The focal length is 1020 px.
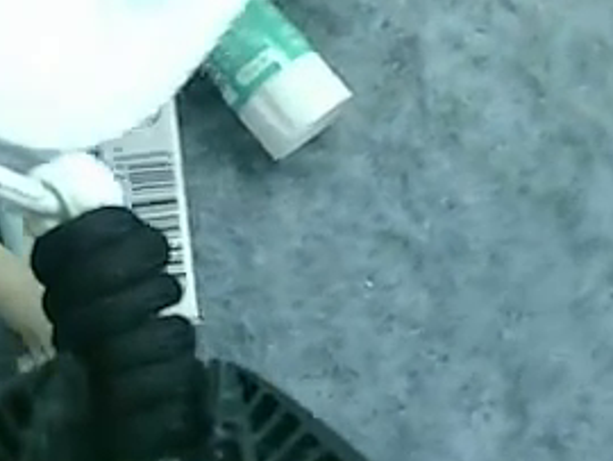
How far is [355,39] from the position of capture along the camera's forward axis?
0.215m

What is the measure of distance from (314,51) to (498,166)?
0.047m

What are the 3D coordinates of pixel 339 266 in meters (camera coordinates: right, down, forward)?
(0.007, 0.007, 0.209)

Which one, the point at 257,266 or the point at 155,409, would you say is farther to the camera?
the point at 257,266

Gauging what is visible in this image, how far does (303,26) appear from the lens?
0.701ft

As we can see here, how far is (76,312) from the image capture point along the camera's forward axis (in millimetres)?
125

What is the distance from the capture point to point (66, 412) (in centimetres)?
11.6

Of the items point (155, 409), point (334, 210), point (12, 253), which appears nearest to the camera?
point (155, 409)

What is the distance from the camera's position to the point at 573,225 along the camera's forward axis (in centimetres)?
21.6

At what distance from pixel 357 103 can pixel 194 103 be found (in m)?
0.034

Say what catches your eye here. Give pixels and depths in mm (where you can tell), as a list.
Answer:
- black zipper pull cord [119,300]
- white barcoded stick [153,189]: 190 mm
- green-and-white tube [269,76]: 194 mm

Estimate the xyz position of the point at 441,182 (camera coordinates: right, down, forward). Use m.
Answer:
(0.027, -0.010, 0.214)

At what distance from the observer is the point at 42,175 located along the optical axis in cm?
12.7

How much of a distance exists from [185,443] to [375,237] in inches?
3.84

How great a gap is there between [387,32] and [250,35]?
0.035 m

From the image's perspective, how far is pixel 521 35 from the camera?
220 mm

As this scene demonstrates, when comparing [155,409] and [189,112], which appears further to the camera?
[189,112]

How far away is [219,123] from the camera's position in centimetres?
20.9
